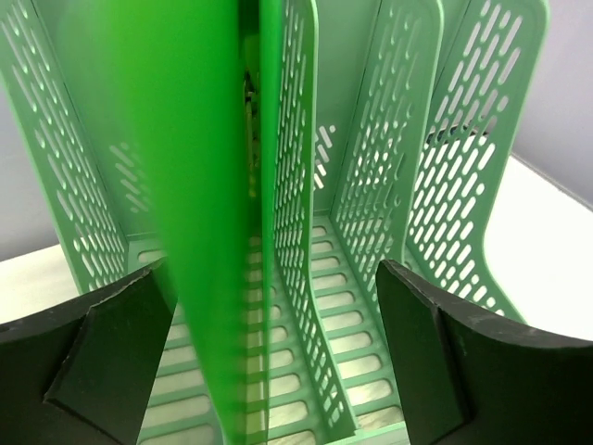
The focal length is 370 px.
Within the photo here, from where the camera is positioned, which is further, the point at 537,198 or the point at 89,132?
the point at 537,198

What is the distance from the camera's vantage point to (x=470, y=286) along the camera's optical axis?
0.357 m

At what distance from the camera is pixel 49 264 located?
0.387m

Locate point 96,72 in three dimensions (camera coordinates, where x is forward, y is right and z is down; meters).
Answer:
(0.263, -0.141, -0.112)

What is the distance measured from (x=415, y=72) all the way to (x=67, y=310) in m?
0.246

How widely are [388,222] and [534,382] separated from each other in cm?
26.6

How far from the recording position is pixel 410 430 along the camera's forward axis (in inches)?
4.31

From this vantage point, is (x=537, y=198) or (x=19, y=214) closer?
(x=19, y=214)

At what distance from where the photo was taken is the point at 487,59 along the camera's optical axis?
0.926 ft

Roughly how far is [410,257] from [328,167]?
0.143 metres

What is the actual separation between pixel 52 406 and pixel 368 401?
0.295m

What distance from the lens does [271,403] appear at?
308 millimetres

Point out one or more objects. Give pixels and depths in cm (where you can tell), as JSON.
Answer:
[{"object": "folder", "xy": [168, 185]}, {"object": "rack divider", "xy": [288, 233], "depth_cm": 32.3}]

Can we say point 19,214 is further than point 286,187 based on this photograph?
Yes

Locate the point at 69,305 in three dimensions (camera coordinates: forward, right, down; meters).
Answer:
(0.095, -0.058, 0.021)

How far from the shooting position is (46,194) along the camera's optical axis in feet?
0.674

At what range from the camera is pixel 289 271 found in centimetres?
35.1

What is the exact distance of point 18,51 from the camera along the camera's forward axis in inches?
7.97
